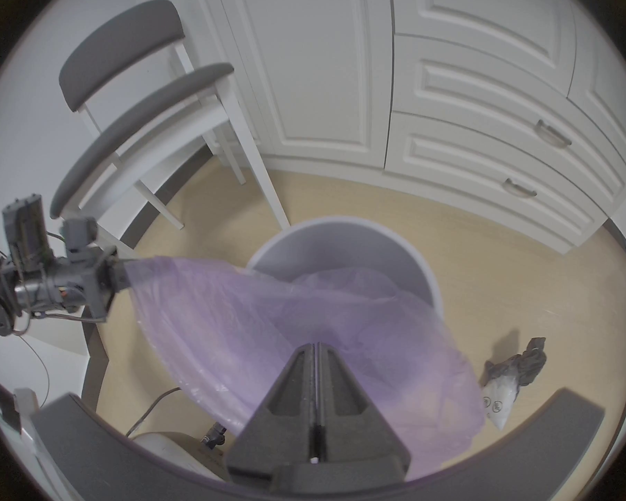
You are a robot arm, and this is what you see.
1. Please estimate how far the spot at [313, 137] lies from the spot at [457, 213]. Report lengths in centimeters. Number only.
51.7
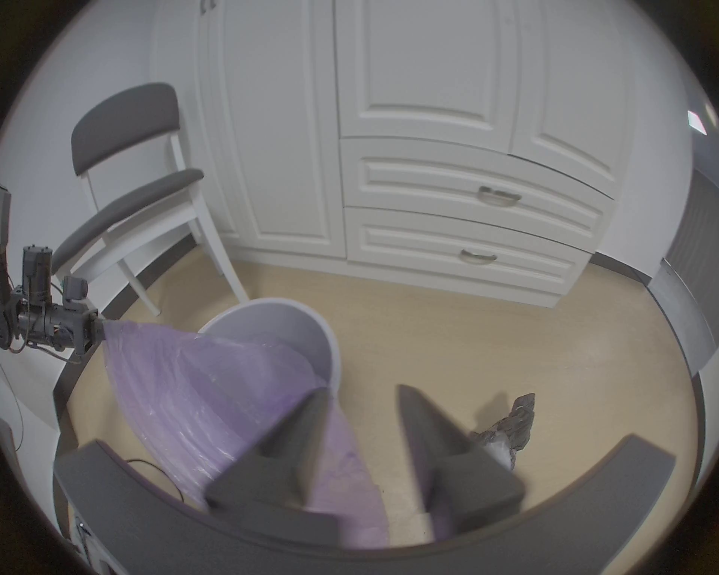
2. Please estimate how far the spot at [391, 285] lies from the spot at [306, 337]. Report lengths in centimeters. Number only.
41.5
